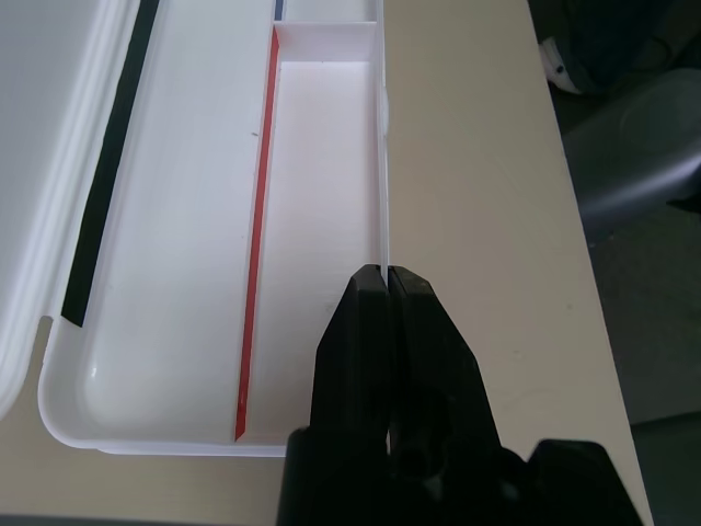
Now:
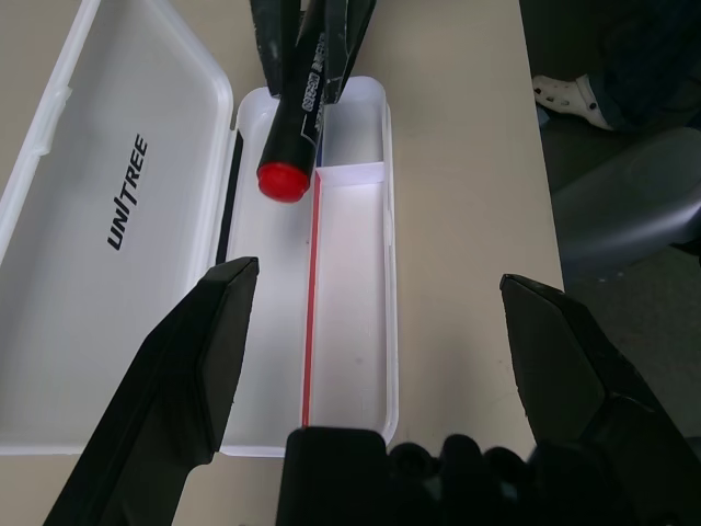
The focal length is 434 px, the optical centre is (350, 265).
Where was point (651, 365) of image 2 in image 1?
[628, 330]
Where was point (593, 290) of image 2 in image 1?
hidden
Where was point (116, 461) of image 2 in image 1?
on the gripper
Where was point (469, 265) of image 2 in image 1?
[467, 232]
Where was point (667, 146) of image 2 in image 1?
[664, 91]
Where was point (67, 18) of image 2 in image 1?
out of view
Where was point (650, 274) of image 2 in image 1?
[623, 239]
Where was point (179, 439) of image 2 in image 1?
on the gripper
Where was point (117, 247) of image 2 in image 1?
out of view
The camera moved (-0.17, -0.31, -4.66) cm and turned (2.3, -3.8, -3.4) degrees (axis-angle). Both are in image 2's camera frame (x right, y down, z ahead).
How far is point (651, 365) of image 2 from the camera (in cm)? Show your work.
Match in image 1: (628, 330)
Lens distortion: small
Corrected for the turn = (628, 330) rotated by (-2.3, 3.8, 3.4) degrees = (668, 370)
Shift in x = 668 - 651 = 17 px
Pixels from centre = 668 - 350 = 318 px
Depth = (focal length * move right - pixels from centre * move ahead) / shift = (434 * (-0.17) - 318 * (-4.66)) / 17 = (-73.78 - (-1481.88)) / 17 = 1408.1 / 17 = 82.8 cm
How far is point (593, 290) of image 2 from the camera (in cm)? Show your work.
Match in image 1: hidden, so can't triangulate
Estimated depth ≈ 90.8 cm
